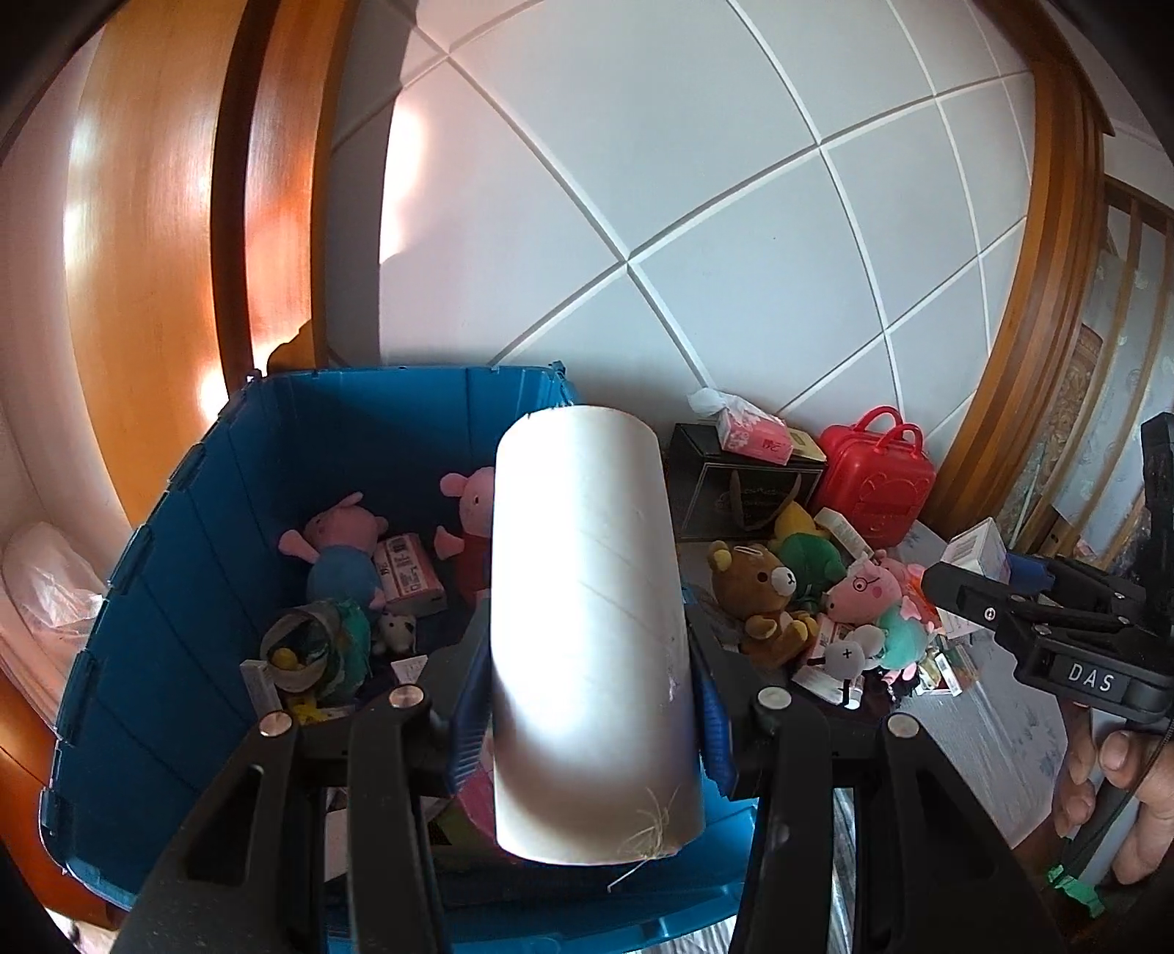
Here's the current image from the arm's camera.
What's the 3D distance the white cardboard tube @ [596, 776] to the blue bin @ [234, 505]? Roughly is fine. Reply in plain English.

They're about 461 mm apart.

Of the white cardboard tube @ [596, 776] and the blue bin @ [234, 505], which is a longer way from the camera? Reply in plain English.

The blue bin lies farther out.

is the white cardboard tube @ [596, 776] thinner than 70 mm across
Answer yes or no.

yes

